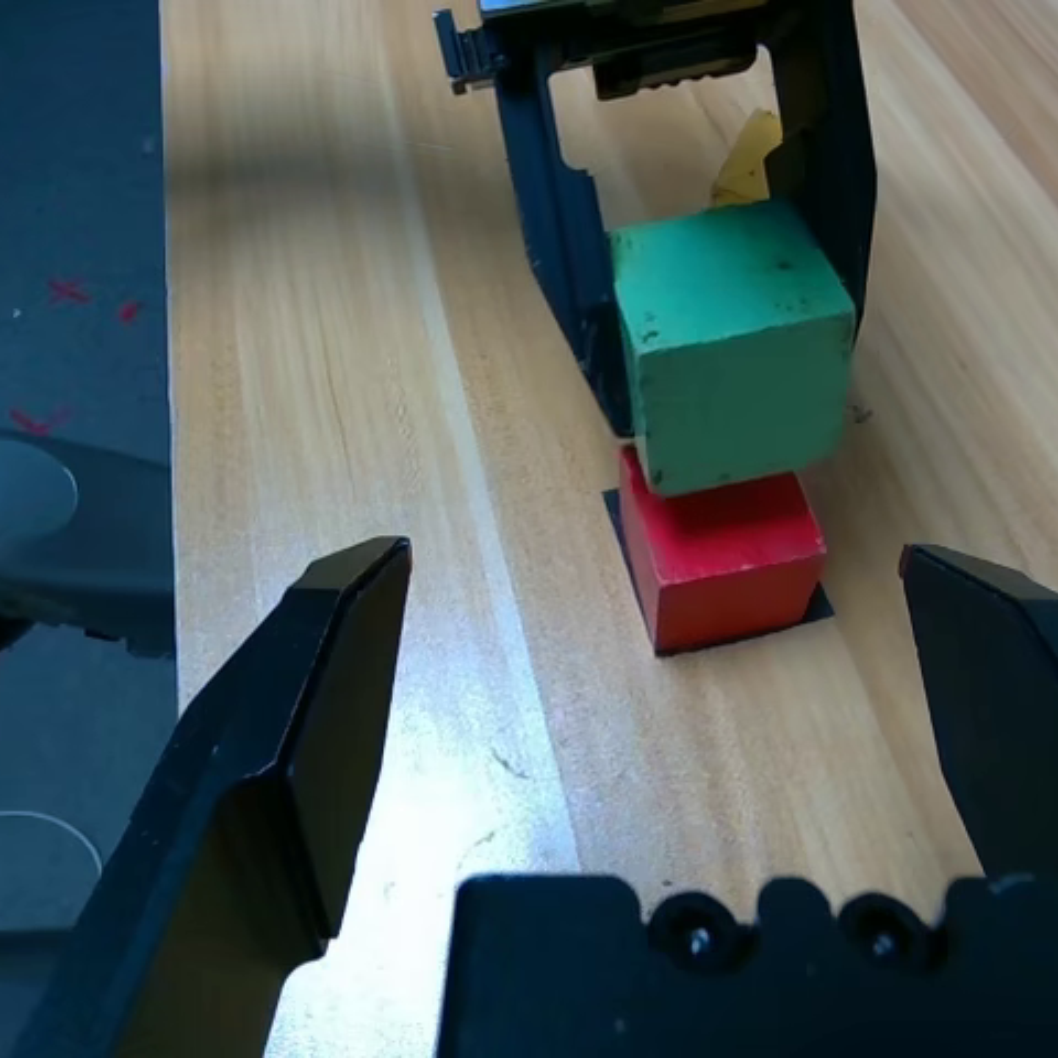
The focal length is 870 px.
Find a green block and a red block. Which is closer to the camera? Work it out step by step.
Green block: at (737, 340), depth ≈ 15.4 cm
Red block: at (724, 552), depth ≈ 19.5 cm
Depths: 15.4 < 19.5
Closer to the camera: green block
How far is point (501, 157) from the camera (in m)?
0.328
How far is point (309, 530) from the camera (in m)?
0.249
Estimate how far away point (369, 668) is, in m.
0.106
